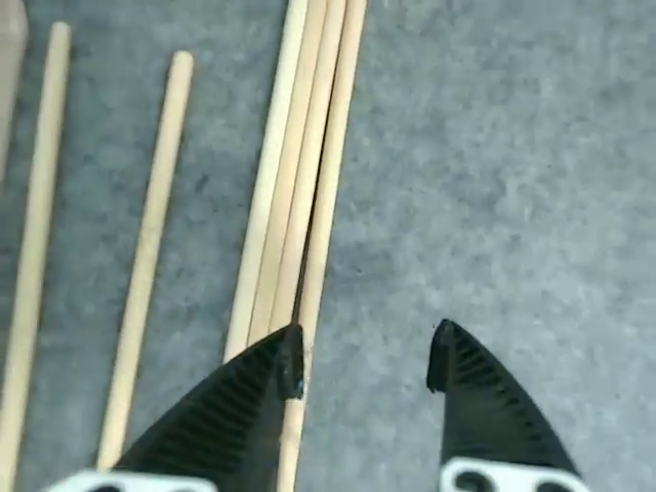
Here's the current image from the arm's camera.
Looking at this photo, what's the depth of pixel (53, 417)? (in metres) Number only.
Answer:
0.132
please estimate depth for pixel (123, 23)
(in metres) Number only.
Answer:
0.138
Can you measure pixel (28, 387) to pixel (123, 23)? (in metres) Number only.
Answer:
0.109
So which is further, pixel (625, 54) or pixel (28, 387)?
Answer:
pixel (625, 54)
At what distance from the camera does pixel (640, 204) appear? (in metres) Number only.
Answer:
0.158
What is the distance between the camera and pixel (584, 419)? (in metres) Number only.
Answer:
0.153
